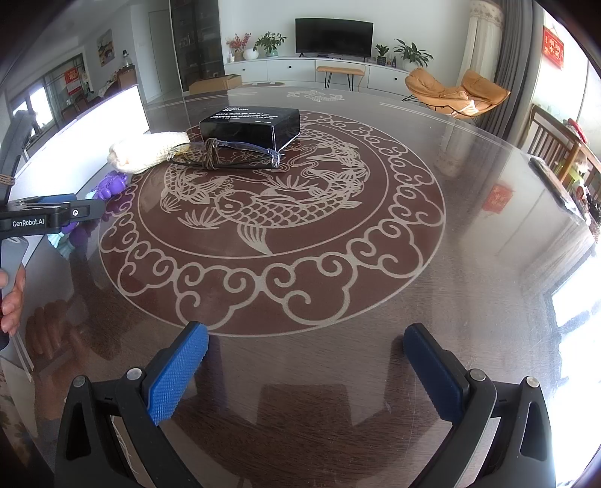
- Give the 3D distance separating the black box at (x=252, y=125) and pixel (x=479, y=159). No need to be exact. Reply in plain English.
- Best guess: 0.32 m.
- Which has the larger distance to the camera, the black box at (x=252, y=125) or pixel (x=205, y=310)? Reply in plain English.
- Probably the black box at (x=252, y=125).
- does pixel (x=372, y=249) exceed 0.07 m in distance from the camera
- yes
